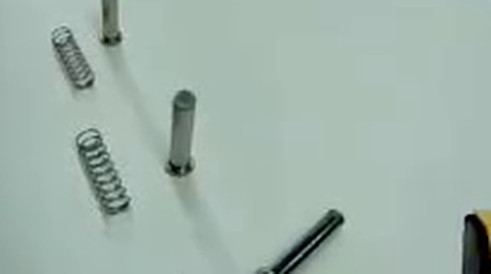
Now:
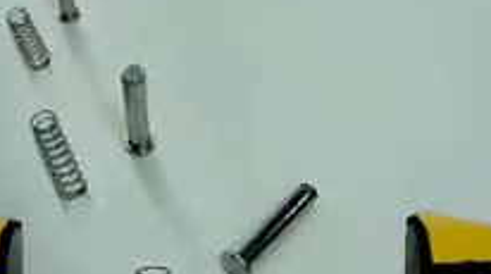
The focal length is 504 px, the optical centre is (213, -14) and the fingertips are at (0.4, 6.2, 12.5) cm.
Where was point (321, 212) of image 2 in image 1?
[347, 237]
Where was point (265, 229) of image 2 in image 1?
[296, 250]
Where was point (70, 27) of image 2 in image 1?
[112, 50]
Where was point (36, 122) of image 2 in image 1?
[82, 140]
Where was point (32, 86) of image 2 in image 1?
[74, 105]
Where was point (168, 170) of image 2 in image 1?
[204, 191]
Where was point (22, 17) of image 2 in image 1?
[66, 38]
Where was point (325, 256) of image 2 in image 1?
out of view
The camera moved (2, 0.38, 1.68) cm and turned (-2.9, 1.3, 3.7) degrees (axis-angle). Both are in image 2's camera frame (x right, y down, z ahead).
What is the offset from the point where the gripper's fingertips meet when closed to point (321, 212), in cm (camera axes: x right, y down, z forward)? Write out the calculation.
Same point in image 1: (347, 237)
Lens distortion: too large to triangulate
Depth by eye ~ 22.9 cm
Right of the camera ~ 5.3 cm
Down from the camera ~ 11.3 cm
From the fingertips = (right, down, depth) - fingertips = (5.3, 11.3, 22.9) - (0.4, 6.2, 12.5) = (4.9, 5.1, 10.4) cm
Between the fingers? no
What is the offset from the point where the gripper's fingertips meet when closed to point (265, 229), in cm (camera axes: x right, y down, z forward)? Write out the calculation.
Same point in image 1: (296, 250)
Lens distortion: too large to triangulate
Depth by eye ~ 21.2 cm
Right of the camera ~ 2.4 cm
Down from the camera ~ 11.2 cm
From the fingertips = (right, down, depth) - fingertips = (2.4, 11.2, 21.2) - (0.4, 6.2, 12.5) = (2.0, 5.0, 8.7) cm
Between the fingers? no
